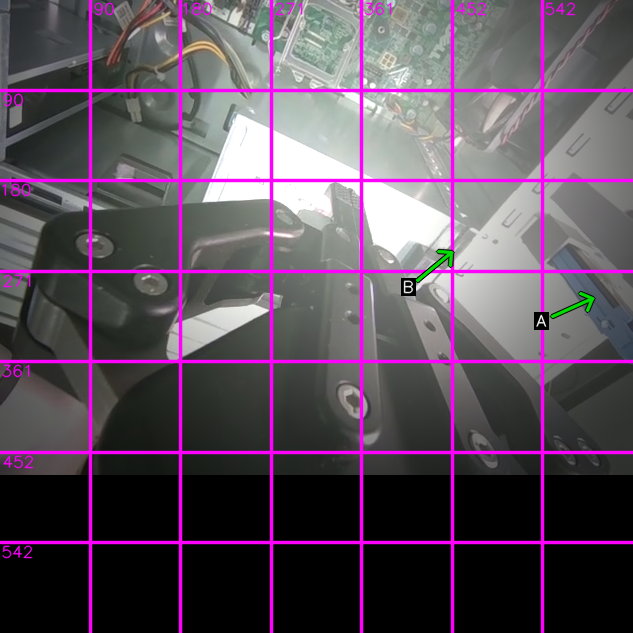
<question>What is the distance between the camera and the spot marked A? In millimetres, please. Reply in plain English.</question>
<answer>Maybe 316 mm.</answer>
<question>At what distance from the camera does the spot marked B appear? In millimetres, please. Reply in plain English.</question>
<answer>I'd say 222 mm.</answer>
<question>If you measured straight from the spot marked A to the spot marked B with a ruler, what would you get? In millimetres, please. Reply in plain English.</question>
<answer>181 mm or so.</answer>
